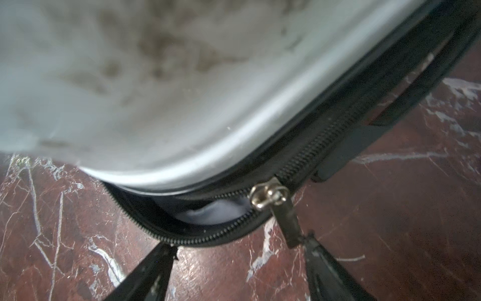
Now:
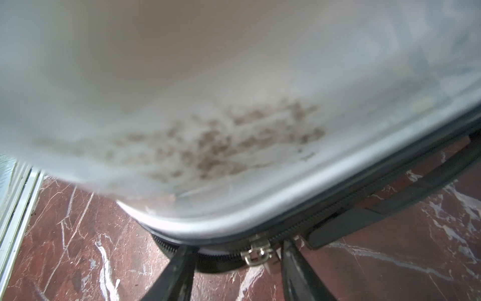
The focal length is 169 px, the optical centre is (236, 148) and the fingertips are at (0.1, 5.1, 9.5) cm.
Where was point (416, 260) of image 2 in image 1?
[417, 149]
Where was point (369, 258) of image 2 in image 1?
[377, 162]
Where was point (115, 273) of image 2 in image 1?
[126, 267]
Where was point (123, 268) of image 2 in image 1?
[133, 259]
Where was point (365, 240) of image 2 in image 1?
[372, 148]
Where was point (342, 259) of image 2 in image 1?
[353, 171]
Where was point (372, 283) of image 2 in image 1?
[383, 181]
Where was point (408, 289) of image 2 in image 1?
[414, 175]
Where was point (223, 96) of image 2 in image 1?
out of view
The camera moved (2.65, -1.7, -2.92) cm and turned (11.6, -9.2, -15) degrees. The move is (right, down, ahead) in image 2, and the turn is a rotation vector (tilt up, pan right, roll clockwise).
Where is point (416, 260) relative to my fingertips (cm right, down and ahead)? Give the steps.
Match in image 1: (417, 149)
Lens distortion: small
With the camera's turn undone = (417, 149) rotated by (-11.6, 9.2, 15) degrees = (489, 254)
Shift in x = 489 - 416 = 73 px
Pixels from centre = 489 - 236 = 253 px
Depth = (focal length * move right - pixels from centre * move ahead) / shift = (169 * 2.65 - 253 * (-2.92)) / 73 = (447.85 - (-738.76)) / 73 = 1186.61 / 73 = 16.3 cm
Right of the camera: about 17.4 cm
Down from the camera: about 10.1 cm
Offset = (right, down, depth) - fingertips = (17.4, 10.1, 16.3) - (0.1, 5.1, 9.5) = (17.3, 5.0, 6.8) cm
Between the fingers? no
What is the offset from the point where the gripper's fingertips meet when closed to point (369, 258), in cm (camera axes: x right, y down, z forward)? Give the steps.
Match in image 1: (377, 162)
Lens distortion: small
With the camera's turn undone = (377, 162) rotated by (-11.6, 9.2, 15) degrees = (427, 253)
Shift in x = 427 - 369 = 58 px
Pixels from centre = 427 - 236 = 191 px
Depth = (focal length * move right - pixels from centre * move ahead) / shift = (169 * 2.65 - 191 * (-2.92)) / 58 = (447.85 - (-557.72)) / 58 = 1005.57 / 58 = 17.3 cm
Right of the camera: about 13.6 cm
Down from the camera: about 10.4 cm
Offset = (right, down, depth) - fingertips = (13.6, 10.4, 17.3) - (0.1, 5.1, 9.5) = (13.5, 5.3, 7.8) cm
Between the fingers? no
